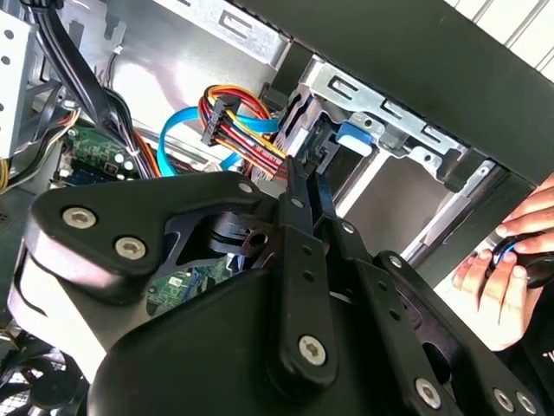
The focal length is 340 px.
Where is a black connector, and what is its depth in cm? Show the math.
Pixel: (226, 103)
Endpoints: (207, 145), (231, 96)
Size in the image = sqrt((231 - 207)^2 + (145 - 96)^2) = 55 px
Physical size: about 2.5 cm
Distance = focal length * physical size / size in the image = 340 * 2.5 / 55 = 15.5 cm
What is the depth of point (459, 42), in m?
0.125
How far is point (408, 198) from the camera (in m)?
0.227
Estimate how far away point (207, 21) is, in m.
0.121
